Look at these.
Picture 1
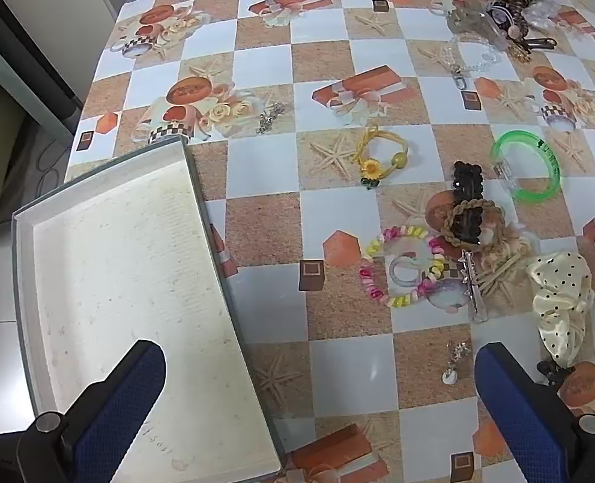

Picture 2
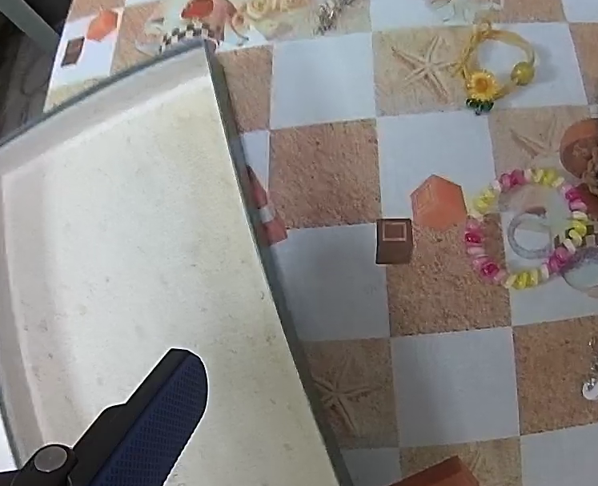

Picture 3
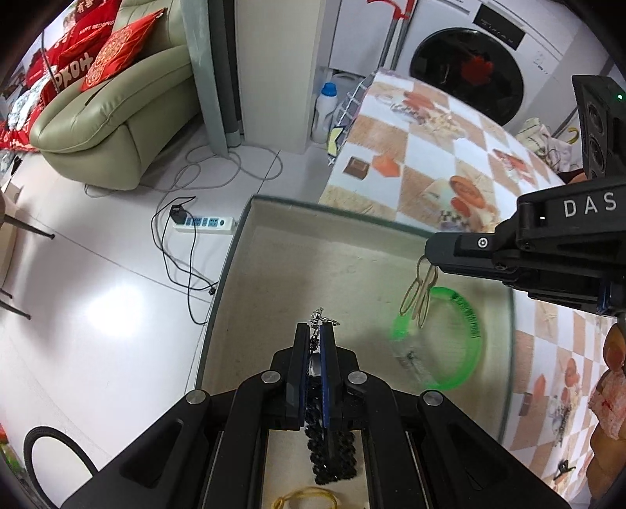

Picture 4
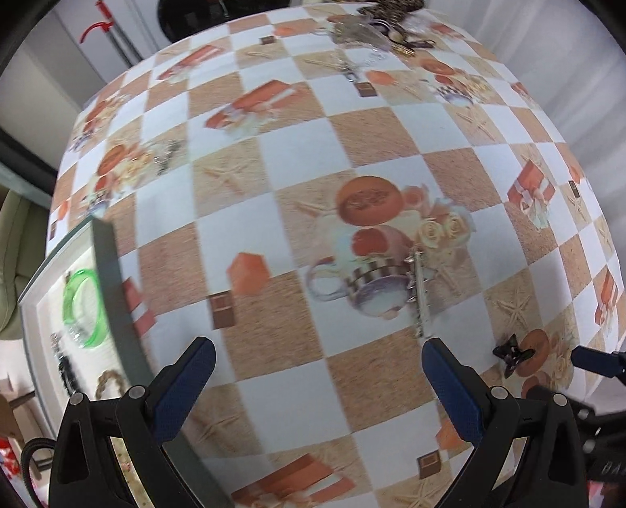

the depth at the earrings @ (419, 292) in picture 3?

About 6.6 inches.

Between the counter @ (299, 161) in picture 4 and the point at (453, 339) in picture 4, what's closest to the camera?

The point at (453, 339) in picture 4.

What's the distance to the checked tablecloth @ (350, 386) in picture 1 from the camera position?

About 10.6 inches.

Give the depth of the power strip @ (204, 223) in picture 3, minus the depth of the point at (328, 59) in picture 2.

17.6 inches.

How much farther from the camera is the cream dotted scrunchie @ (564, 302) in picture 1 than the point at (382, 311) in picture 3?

2.5 inches.

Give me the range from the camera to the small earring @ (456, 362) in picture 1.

About 10.5 inches.

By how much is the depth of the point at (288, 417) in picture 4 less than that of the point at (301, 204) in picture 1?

6.8 inches.

